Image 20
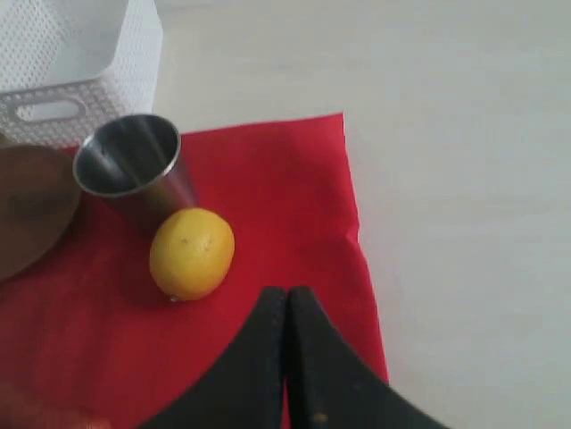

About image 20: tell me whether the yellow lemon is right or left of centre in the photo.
Left

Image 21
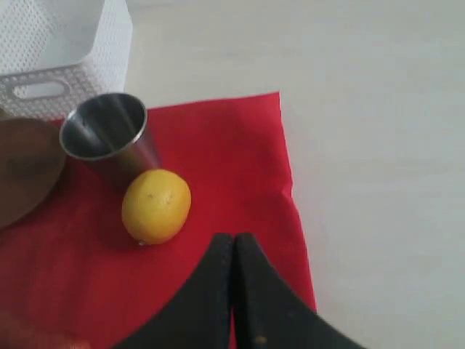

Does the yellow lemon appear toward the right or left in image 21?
Left

